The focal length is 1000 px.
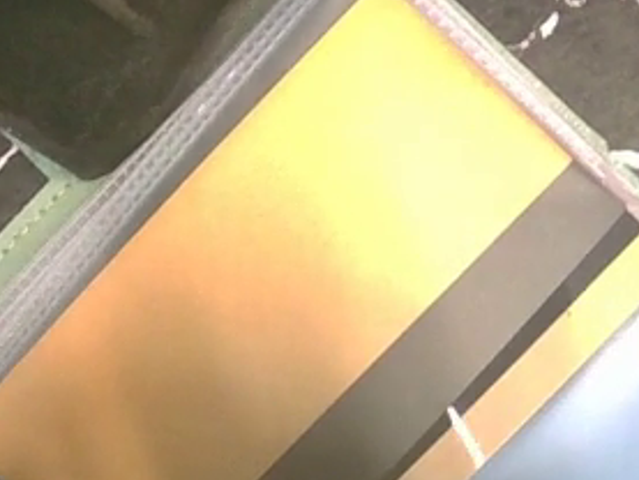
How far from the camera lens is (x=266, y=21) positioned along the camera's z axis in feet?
0.52

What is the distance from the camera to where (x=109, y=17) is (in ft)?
0.38

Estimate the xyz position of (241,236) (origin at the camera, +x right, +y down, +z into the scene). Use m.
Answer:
(-0.011, 0.000, 0.135)

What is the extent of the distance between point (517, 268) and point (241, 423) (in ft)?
0.14

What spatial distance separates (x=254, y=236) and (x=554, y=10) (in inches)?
2.50

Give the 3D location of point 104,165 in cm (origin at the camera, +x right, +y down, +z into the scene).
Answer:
(-3.2, -1.1, 14.7)

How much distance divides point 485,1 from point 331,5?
0.03 m

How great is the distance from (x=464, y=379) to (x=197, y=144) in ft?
0.18

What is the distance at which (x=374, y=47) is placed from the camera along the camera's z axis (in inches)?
5.46

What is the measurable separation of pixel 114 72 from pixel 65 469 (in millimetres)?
53

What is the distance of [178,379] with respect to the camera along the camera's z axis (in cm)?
13.3

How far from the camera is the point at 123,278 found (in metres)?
0.14

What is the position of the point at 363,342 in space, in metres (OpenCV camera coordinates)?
(0.005, 0.014, 0.133)

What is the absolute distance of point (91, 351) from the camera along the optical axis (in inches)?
5.24

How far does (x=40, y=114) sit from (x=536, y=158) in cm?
6.5

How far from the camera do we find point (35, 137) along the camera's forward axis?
5.28 inches

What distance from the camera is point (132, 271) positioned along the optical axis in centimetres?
13.5

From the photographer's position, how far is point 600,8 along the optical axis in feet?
0.54
